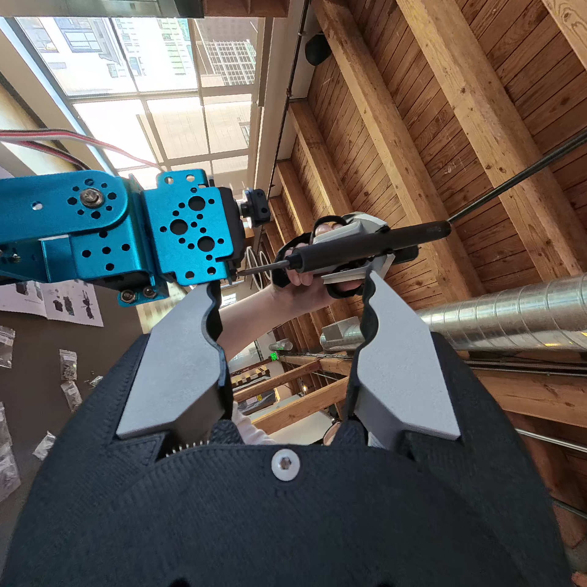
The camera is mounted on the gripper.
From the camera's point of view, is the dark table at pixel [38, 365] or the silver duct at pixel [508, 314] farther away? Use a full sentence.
When the silver duct at pixel [508, 314] and the dark table at pixel [38, 365] are compared by camera distance, the farther is the silver duct.

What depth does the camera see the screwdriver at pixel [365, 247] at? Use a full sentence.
The camera sees the screwdriver at pixel [365, 247] at a depth of 0.6 ft.

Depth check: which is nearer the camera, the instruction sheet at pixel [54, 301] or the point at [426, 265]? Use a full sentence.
Between the point at [426, 265] and the instruction sheet at pixel [54, 301], the nearer to the camera turns out to be the instruction sheet at pixel [54, 301].

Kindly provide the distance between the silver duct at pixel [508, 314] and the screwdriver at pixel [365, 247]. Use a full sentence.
Going straight from the silver duct at pixel [508, 314] to the screwdriver at pixel [365, 247] covers 5.2 ft.

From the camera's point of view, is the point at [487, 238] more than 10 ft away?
no

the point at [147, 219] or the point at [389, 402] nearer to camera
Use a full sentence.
Weighing the point at [147, 219] against the point at [389, 402] for camera distance, the nearer is the point at [389, 402].

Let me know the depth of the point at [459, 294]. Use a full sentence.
From the lens, the point at [459, 294] is about 6.6 ft away.

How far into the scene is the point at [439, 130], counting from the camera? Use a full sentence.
Relative to the camera, the point at [439, 130] sits at a depth of 6.8 ft.

